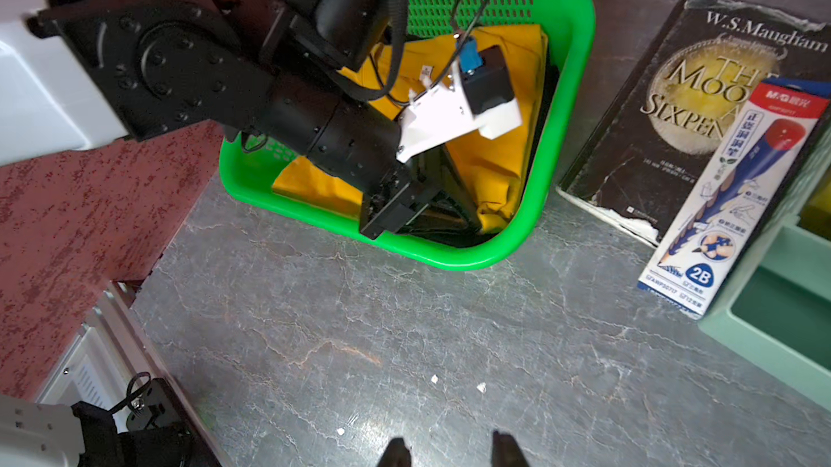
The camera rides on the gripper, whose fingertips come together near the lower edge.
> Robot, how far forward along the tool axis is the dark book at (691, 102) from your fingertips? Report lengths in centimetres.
29.9 cm or so.
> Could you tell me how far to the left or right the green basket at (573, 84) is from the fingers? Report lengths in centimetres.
About 10.5 cm right.
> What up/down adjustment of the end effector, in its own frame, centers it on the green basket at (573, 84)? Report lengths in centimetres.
It's 5.5 cm up.
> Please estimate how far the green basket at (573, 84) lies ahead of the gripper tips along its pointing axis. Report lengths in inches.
11.1 in along the approach axis.
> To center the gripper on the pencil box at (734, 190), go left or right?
I'm going with right.
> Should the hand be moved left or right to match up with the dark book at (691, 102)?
Right!
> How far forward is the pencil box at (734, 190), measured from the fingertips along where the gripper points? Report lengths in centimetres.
21.9 cm in the pointing direction.
